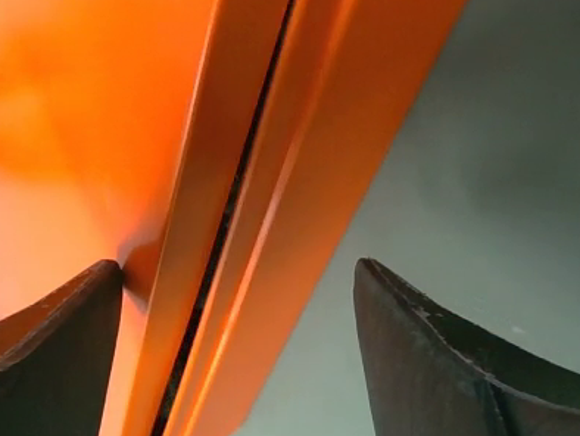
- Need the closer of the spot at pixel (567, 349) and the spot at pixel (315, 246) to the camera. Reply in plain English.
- Going with the spot at pixel (567, 349).
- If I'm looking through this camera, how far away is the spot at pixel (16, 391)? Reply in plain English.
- 3.1 in from the camera.
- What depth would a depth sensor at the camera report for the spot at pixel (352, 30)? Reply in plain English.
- That's 4.2 in.
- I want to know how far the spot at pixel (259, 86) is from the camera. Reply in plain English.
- That's 4.2 in.
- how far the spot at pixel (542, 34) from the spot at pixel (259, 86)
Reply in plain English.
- They're about 2.6 in apart.
